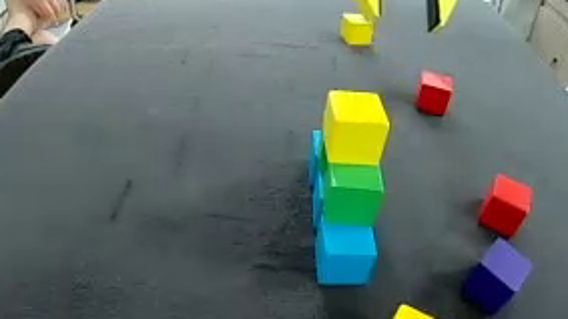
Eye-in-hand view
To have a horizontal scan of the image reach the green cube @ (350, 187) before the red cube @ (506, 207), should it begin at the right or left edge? Left
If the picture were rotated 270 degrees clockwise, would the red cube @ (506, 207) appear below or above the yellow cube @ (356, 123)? Above
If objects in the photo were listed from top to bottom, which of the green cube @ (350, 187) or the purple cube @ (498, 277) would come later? The purple cube
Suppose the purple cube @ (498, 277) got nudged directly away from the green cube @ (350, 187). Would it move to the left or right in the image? Right
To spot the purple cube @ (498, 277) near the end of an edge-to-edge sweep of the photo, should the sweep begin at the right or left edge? Left
